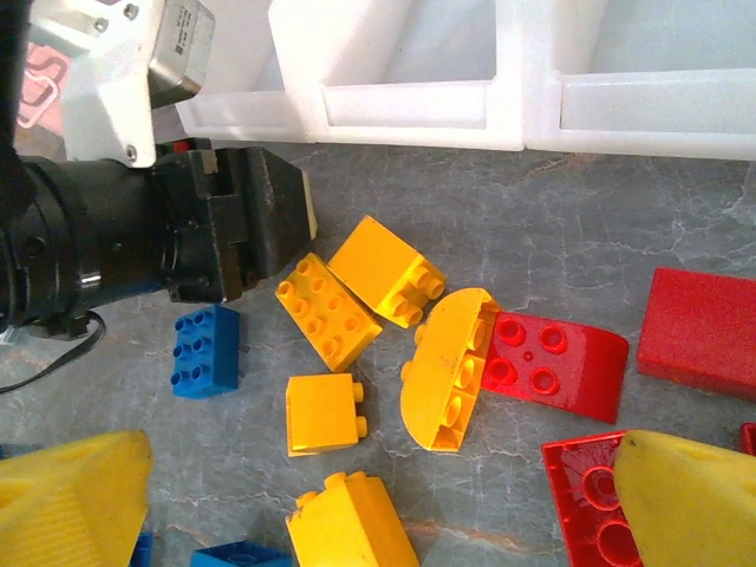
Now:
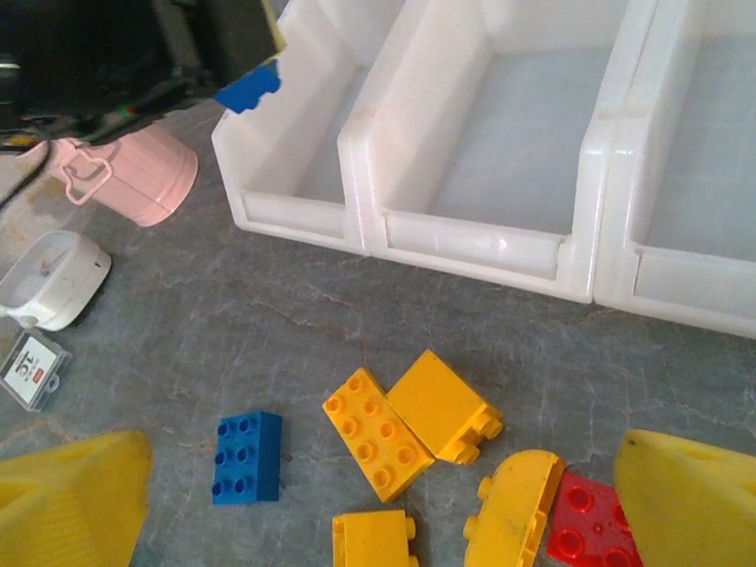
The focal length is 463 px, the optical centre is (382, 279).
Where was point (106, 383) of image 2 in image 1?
hidden
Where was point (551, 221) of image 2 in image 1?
hidden
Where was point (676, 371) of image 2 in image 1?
[610, 213]
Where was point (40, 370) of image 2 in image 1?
hidden
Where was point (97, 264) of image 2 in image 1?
hidden
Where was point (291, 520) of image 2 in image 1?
[250, 404]
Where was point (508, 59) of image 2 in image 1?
out of view
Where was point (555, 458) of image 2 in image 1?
[487, 296]
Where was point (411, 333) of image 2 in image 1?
[359, 217]
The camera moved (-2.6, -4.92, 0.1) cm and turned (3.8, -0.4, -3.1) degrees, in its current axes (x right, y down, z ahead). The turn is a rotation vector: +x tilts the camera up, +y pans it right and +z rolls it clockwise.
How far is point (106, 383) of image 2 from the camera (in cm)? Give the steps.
In image 1: hidden, so can't triangulate
Estimated depth ≈ 37.5 cm
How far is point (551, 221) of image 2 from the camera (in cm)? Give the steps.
In image 1: hidden, so can't triangulate
Estimated depth ≈ 24.9 cm
